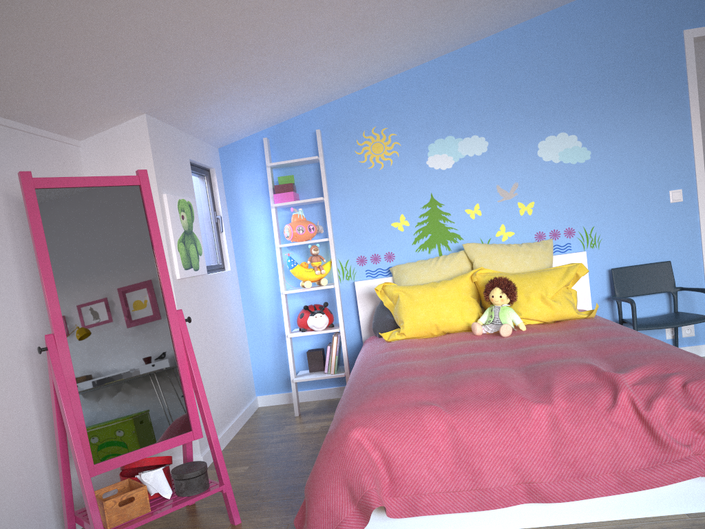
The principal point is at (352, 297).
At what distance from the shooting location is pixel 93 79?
2440mm

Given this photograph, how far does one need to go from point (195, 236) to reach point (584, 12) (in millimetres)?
2867

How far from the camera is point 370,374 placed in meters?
2.88

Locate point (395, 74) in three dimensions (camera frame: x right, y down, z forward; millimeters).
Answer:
(286, -1490, 4057)

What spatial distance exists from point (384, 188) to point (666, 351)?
86.8 inches

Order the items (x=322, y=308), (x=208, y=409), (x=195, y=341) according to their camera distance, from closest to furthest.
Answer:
(x=208, y=409), (x=195, y=341), (x=322, y=308)

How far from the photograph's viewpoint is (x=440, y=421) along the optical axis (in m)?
2.17

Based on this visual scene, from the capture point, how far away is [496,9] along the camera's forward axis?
352 centimetres

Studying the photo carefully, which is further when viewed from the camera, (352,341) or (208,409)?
(352,341)

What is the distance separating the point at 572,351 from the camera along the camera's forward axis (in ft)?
8.77

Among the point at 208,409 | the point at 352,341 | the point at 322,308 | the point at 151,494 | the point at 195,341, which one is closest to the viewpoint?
the point at 151,494

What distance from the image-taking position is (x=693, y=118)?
3.95m

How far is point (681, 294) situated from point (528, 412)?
254cm

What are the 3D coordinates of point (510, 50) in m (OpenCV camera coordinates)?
(1.04, -1.63, 4.01)

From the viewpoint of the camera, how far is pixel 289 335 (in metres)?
3.96

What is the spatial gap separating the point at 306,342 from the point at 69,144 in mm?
2009

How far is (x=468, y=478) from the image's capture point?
2.08 m

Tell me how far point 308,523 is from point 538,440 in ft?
2.80

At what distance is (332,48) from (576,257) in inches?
82.1

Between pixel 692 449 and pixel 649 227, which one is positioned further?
pixel 649 227

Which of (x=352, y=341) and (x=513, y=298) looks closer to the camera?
(x=513, y=298)

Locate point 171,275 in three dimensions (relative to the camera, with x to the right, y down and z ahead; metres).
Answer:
(-0.92, -0.12, 3.10)

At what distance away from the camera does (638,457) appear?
200 cm
